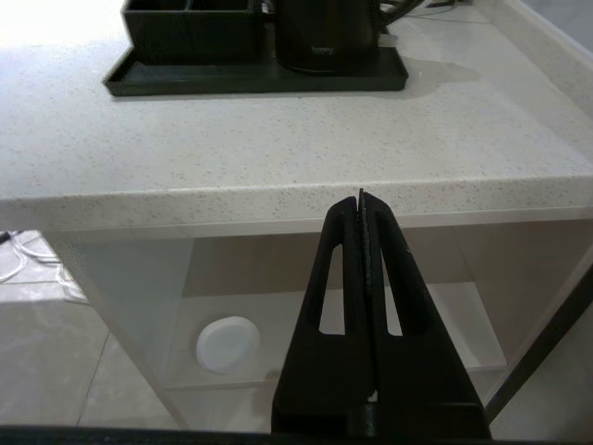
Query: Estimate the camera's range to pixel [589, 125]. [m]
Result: 0.408 m.
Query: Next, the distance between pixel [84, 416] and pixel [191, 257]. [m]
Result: 0.635 m.
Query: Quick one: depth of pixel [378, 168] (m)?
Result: 0.360 m.
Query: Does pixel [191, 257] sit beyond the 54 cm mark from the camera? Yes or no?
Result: Yes.
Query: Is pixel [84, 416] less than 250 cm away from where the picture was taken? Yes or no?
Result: Yes.
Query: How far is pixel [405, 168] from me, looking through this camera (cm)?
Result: 36.2 cm.
